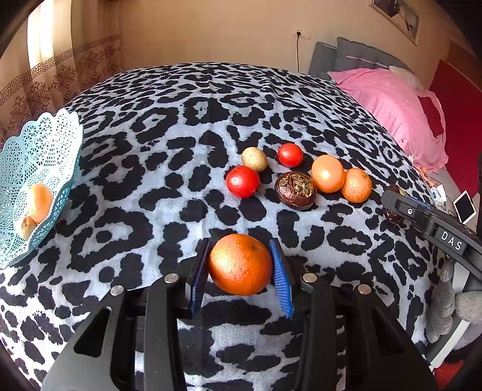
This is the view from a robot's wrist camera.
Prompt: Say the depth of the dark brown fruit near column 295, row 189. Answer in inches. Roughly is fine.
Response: Approx. 6 in

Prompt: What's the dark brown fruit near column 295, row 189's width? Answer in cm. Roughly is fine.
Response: Approx. 4 cm

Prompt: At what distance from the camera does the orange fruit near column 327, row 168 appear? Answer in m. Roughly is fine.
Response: Approx. 0.17 m

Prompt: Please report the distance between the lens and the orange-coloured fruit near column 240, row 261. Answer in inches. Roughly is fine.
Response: Approx. 4 in

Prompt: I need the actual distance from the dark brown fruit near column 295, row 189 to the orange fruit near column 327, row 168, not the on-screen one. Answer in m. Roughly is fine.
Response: Approx. 0.05 m

